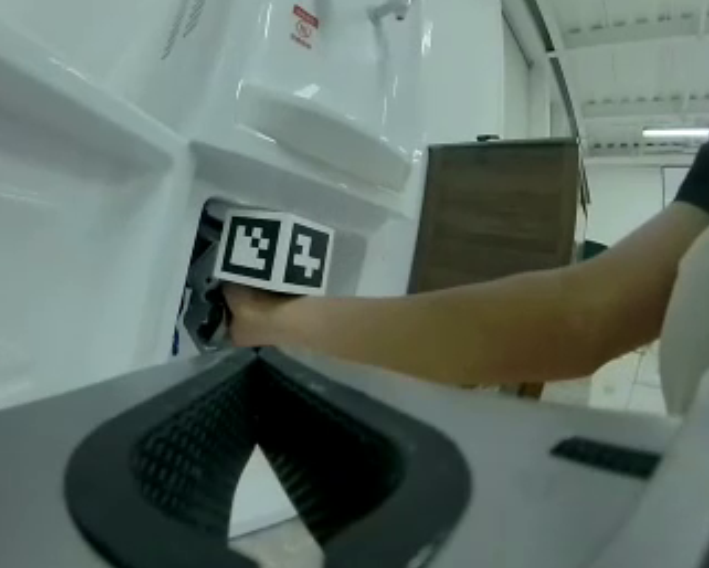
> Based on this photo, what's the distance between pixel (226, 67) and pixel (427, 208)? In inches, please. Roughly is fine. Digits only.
39
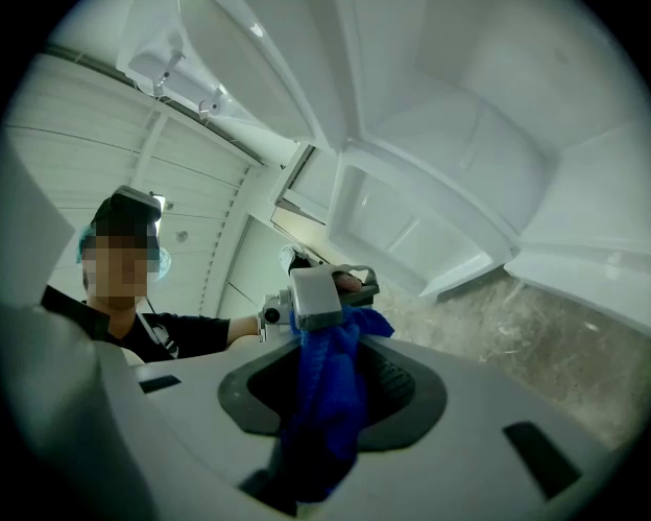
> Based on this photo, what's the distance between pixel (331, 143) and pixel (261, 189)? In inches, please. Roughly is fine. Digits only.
129
